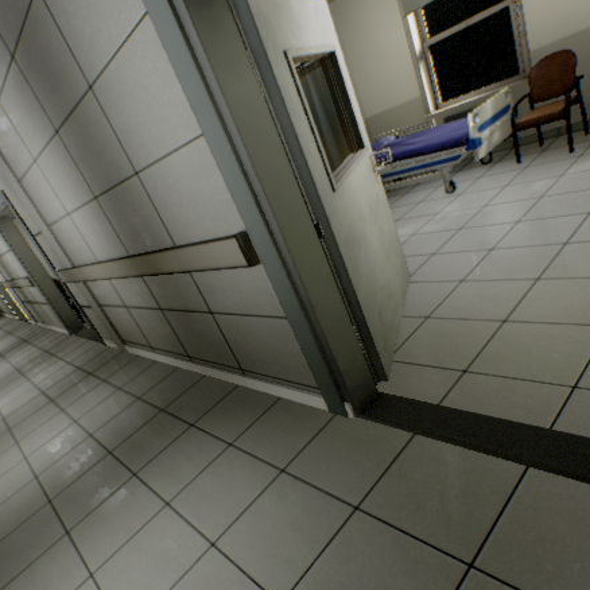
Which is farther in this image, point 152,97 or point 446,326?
point 446,326

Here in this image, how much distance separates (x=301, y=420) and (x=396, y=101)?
5.73m

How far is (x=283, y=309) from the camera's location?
2.25m

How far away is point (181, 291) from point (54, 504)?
1.71 metres

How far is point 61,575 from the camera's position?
2056 millimetres

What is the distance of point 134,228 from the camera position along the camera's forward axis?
303 cm

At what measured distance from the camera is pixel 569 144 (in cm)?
497

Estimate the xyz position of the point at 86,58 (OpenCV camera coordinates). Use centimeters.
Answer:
(-109, -122, 230)

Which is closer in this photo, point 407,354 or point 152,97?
point 152,97

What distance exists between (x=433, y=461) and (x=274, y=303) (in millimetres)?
1090

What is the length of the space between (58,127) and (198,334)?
173cm

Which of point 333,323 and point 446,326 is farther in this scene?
point 446,326

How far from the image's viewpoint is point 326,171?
7.54ft

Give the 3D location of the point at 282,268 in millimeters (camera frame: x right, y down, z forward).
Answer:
(-69, -114, 2081)

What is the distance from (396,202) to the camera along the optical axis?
6.04m

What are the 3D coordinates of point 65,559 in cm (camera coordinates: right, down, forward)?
(-128, 148, 216)

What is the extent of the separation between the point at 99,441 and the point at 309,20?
3.22 metres

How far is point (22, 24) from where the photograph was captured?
2.56 meters

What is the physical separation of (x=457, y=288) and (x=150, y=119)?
2326mm

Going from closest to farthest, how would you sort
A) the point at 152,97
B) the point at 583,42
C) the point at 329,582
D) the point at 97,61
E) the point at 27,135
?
the point at 329,582, the point at 152,97, the point at 97,61, the point at 27,135, the point at 583,42

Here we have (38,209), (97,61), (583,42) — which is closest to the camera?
(97,61)

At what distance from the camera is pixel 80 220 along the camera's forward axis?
368cm

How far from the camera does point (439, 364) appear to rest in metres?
2.53
